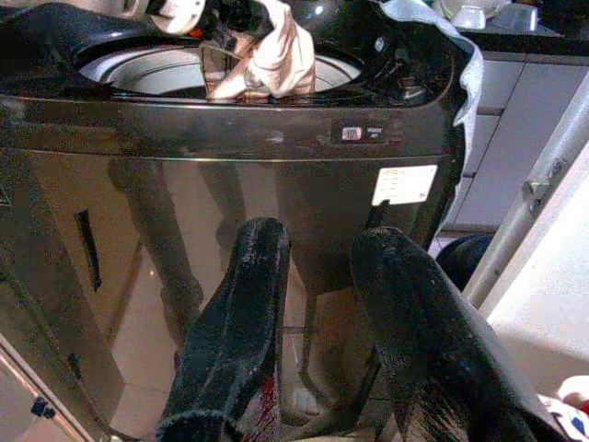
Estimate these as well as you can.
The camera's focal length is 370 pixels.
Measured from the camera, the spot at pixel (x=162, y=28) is 30.4 centimetres away.
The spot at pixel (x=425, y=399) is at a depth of 6.3 centimetres.
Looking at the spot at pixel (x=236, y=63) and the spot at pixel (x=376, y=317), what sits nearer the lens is the spot at pixel (x=376, y=317).
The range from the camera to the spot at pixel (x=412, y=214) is 38.5 centimetres.
